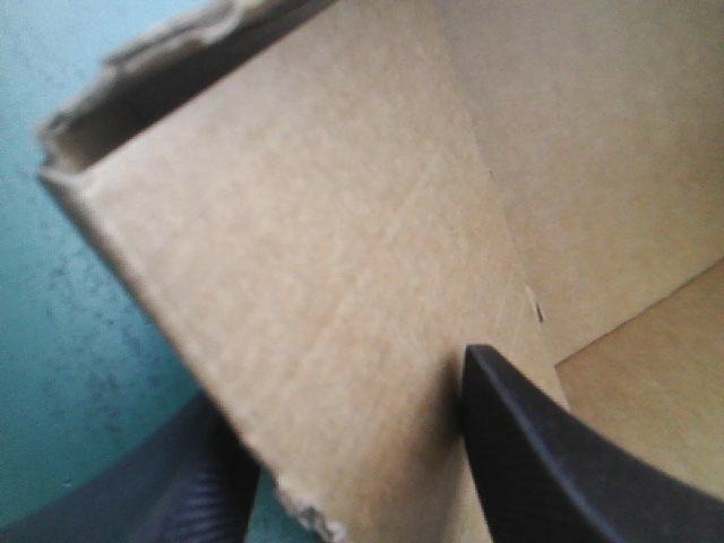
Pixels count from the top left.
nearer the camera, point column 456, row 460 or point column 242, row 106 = point column 242, row 106
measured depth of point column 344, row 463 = 3.5 in
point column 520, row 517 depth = 3.4 in
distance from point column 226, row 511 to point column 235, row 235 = 1.8 in
